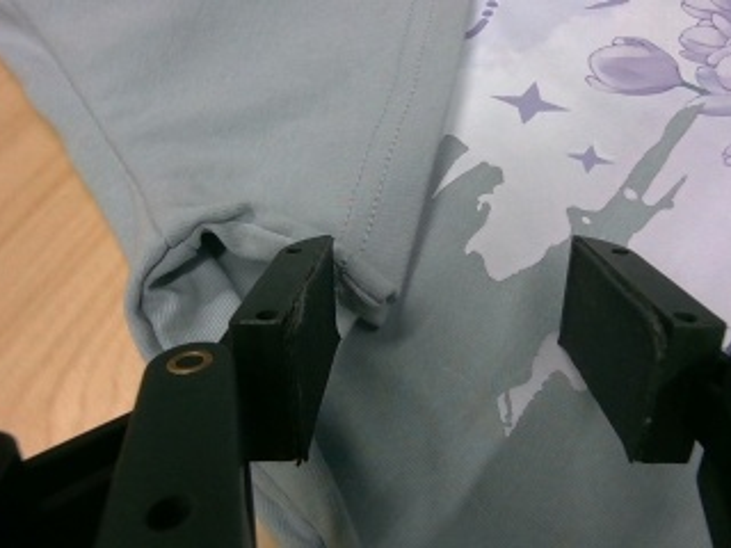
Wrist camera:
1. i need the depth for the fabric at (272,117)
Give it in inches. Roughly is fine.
Approximately 5in.
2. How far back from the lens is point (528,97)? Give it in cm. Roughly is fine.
Approximately 12cm.
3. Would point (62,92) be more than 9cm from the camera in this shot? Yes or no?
Yes.
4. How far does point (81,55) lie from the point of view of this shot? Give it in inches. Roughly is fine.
Approximately 6in.
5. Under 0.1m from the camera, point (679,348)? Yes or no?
Yes.
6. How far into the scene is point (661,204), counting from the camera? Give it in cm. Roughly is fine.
Approximately 10cm.
